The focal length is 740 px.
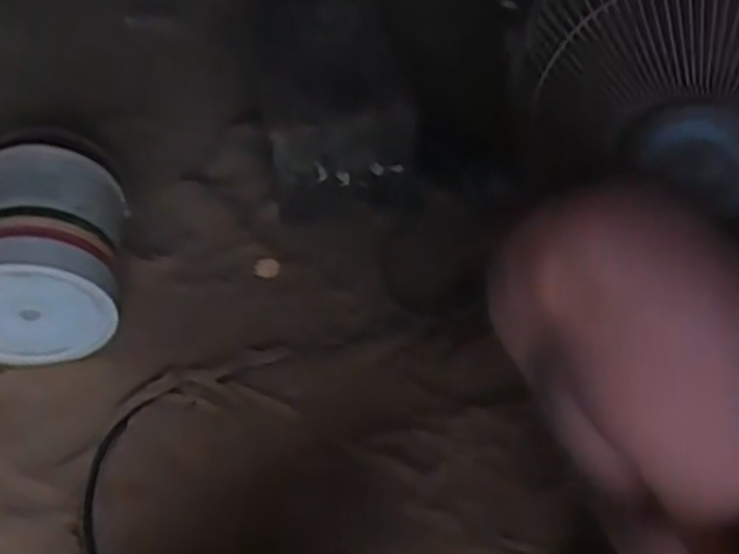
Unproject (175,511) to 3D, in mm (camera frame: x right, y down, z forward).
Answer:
(-191, 231, 733)

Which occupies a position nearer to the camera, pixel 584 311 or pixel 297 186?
pixel 584 311

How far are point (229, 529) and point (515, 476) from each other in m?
0.295

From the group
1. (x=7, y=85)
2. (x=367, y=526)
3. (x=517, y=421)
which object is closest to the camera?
(x=367, y=526)

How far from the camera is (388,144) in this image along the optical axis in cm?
96.5

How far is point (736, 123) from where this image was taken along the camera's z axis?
478mm

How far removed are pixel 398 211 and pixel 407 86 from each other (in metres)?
0.168

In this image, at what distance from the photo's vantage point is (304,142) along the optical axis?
91.3cm

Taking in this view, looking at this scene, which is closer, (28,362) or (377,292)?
(28,362)

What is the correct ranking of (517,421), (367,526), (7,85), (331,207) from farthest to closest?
(7,85) → (331,207) → (517,421) → (367,526)

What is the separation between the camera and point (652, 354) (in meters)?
0.335

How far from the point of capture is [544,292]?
1.178ft

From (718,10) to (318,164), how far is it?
1.844 feet

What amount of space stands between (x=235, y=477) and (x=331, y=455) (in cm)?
9.9

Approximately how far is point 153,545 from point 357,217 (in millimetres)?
487

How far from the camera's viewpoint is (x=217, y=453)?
772 mm

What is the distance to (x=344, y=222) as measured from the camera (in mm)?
1011

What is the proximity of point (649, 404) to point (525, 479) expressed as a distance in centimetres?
45.4

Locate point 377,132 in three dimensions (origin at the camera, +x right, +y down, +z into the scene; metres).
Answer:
(0.011, -0.187, 0.955)

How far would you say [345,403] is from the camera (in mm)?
822

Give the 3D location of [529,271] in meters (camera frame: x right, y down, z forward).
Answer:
(0.078, -0.003, 0.359)

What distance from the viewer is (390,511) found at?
737 millimetres

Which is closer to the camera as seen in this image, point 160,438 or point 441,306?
point 160,438
